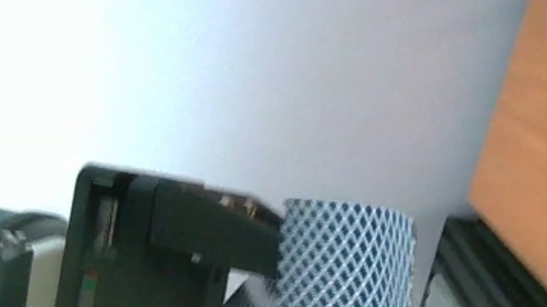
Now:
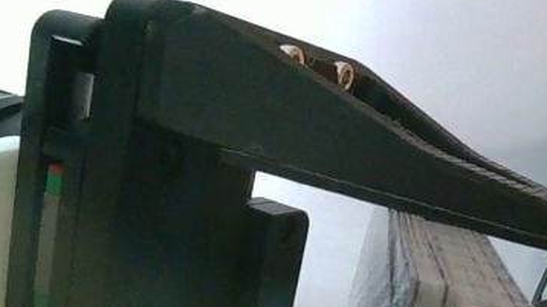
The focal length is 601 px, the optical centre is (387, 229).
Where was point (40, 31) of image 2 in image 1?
moved
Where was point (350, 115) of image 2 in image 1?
moved
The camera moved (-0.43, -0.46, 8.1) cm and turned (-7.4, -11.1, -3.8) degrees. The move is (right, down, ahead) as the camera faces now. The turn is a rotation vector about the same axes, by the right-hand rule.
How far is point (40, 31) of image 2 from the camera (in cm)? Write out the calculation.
Match in image 1: it moved, so can't triangulate
Estimated depth ~ 10.2 cm
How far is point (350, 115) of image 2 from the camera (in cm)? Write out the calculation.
Match in image 1: it moved, so can't triangulate
Estimated depth ~ 9.2 cm
